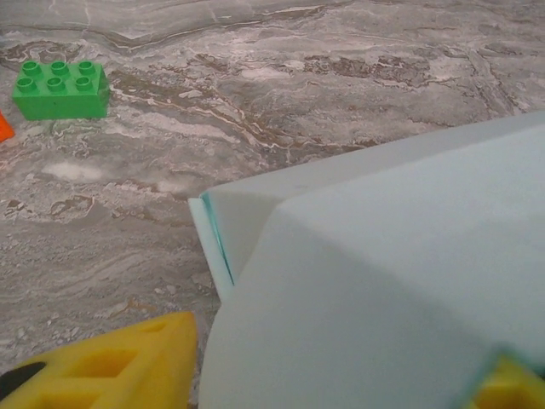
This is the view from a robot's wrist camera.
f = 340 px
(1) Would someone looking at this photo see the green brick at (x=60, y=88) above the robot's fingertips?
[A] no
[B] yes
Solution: B
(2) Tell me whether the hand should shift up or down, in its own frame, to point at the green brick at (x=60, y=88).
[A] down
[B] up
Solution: B
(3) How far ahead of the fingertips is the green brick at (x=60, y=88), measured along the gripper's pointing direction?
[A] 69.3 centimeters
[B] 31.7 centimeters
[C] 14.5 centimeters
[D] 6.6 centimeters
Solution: C
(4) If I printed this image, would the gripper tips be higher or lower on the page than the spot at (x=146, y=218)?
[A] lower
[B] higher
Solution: A
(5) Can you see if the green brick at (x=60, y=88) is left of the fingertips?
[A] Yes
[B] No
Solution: A
